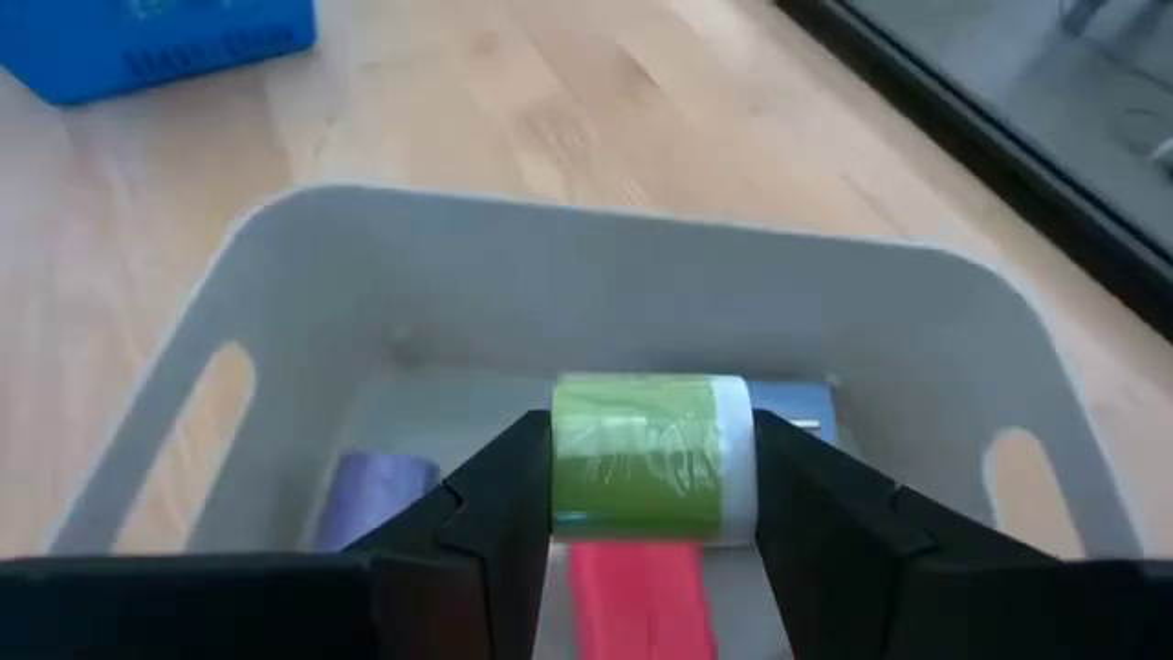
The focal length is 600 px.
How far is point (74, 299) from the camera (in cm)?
22.2
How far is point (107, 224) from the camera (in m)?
0.242
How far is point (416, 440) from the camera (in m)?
0.199
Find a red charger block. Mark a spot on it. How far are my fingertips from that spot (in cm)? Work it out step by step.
Where the fingertips would meet: pixel (646, 435), depth ≈ 10.9 cm
Red charger block: pixel (636, 585), depth ≈ 14.6 cm
Ahead = object depth - fingertip depth = 14.6 - 10.9 = 3.7 cm
Right of the fingertips ≈ 0.1 cm
Down from the fingertips ≈ 4.3 cm
Total distance = √(ahead² + right² + down²) = √(3.7² + 0.1² + 4.3²) = 5.7 cm
